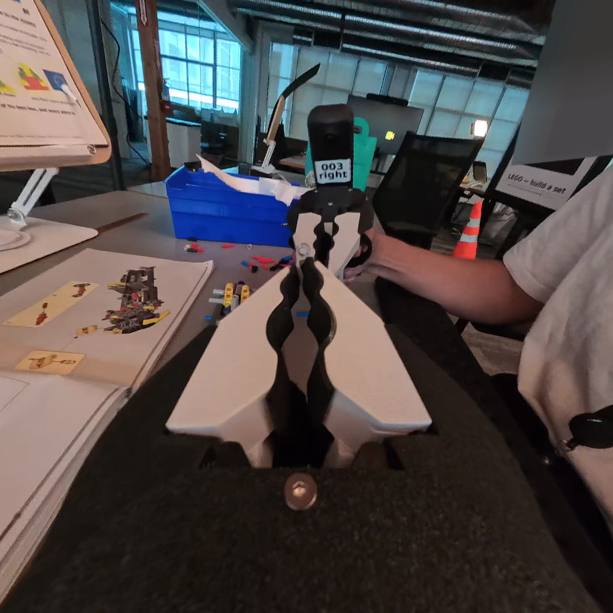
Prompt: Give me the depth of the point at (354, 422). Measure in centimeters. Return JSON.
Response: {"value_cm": 6.8}

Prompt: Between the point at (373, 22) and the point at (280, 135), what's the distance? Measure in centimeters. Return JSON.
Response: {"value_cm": 299.6}

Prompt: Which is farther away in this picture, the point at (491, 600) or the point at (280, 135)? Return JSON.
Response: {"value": "point at (280, 135)"}

